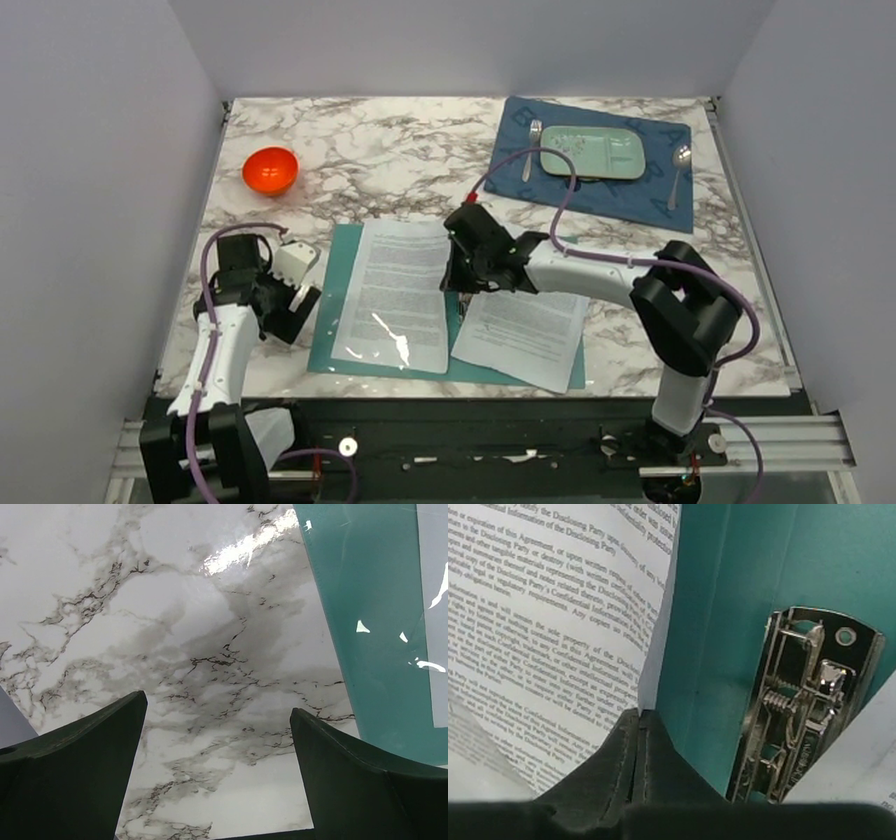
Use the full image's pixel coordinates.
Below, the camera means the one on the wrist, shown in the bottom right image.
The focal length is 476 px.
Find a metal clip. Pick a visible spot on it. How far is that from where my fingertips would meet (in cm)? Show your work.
Where the fingertips would meet: at (641, 721), depth ≈ 14.9 cm
Metal clip: at (802, 700), depth ≈ 15.9 cm
Ahead = object depth − fingertip depth = 15.9 − 14.9 = 1.0 cm
Right of the fingertips ≈ 5.4 cm
Down from the fingertips ≈ -0.6 cm
Total distance = √(ahead² + right² + down²) = √(1.0² + 5.4² + (-0.6)²) = 5.5 cm
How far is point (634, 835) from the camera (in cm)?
3.2
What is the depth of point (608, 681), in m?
0.196
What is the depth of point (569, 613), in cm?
19.3
